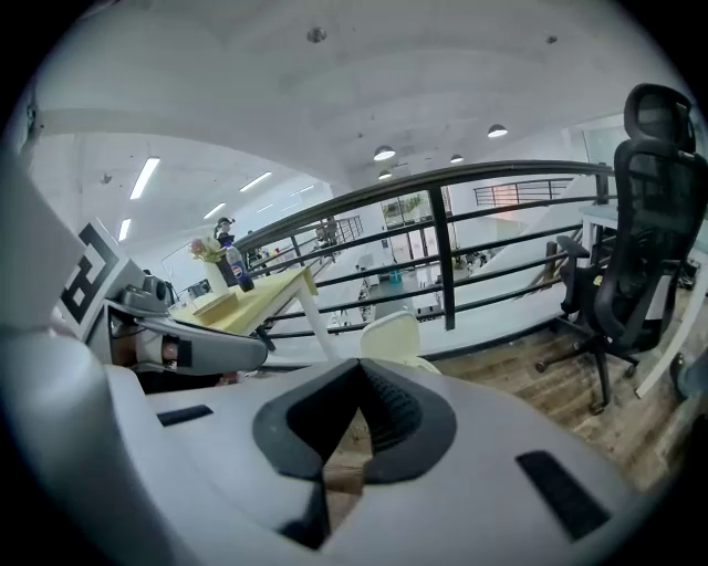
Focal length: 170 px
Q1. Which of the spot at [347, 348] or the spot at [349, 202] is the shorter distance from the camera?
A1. The spot at [349, 202]

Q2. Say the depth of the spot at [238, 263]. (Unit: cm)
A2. About 63.2 centimeters

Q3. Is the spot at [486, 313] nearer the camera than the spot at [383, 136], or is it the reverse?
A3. The spot at [486, 313]

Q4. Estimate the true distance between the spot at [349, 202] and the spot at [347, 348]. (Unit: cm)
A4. About 92.4 centimeters

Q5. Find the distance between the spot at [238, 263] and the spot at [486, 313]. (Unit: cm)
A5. About 145.9 centimeters

